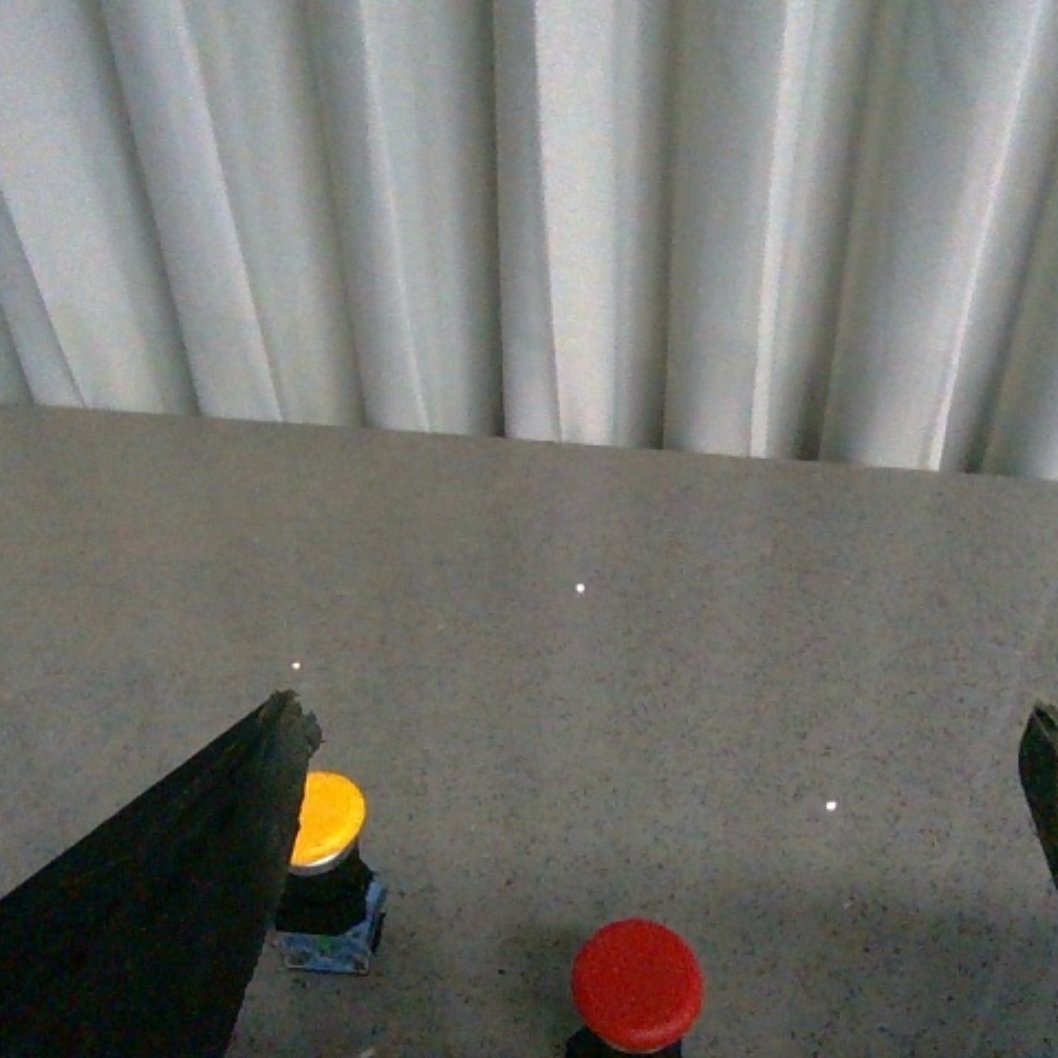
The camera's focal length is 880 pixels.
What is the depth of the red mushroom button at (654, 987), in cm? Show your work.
Actual span ≈ 3.9 cm
Endpoints: (571, 987), (704, 987)
Apparent span = 704 − 571 = 133 px
Depth = focal length × actual span ÷ apparent span = 880 × 3.9 ÷ 133 = 25.8 cm
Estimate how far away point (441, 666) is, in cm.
48.9
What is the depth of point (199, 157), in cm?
64.1
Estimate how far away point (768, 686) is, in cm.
47.3
